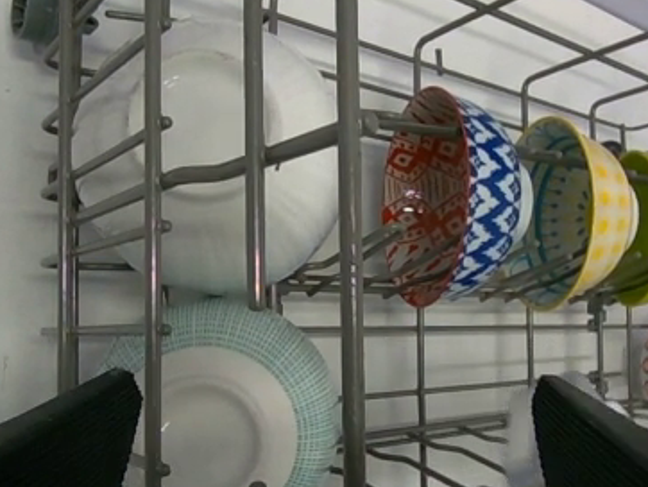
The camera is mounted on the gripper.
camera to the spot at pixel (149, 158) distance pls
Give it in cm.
I'd say 20.6 centimetres.

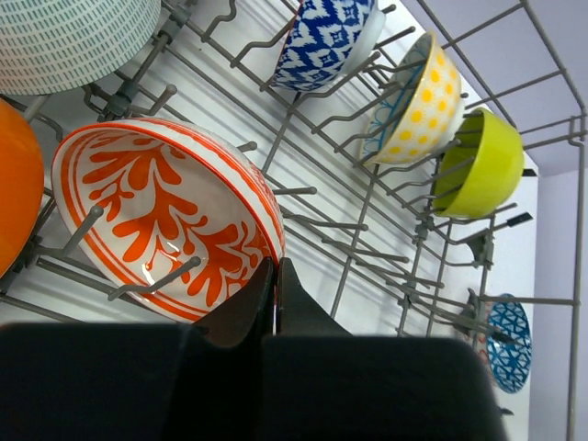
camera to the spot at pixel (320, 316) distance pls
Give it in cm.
I'd say 8.6 centimetres.

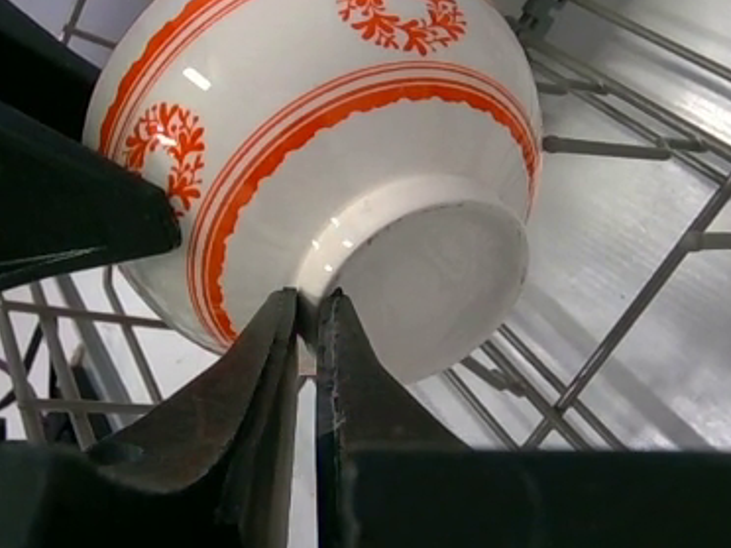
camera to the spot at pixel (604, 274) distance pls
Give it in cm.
I'd say 30.5 centimetres.

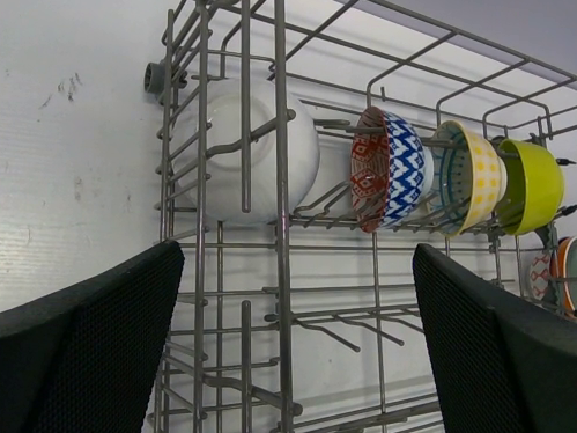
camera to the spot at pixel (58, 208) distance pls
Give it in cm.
I'd say 36.5 centimetres.

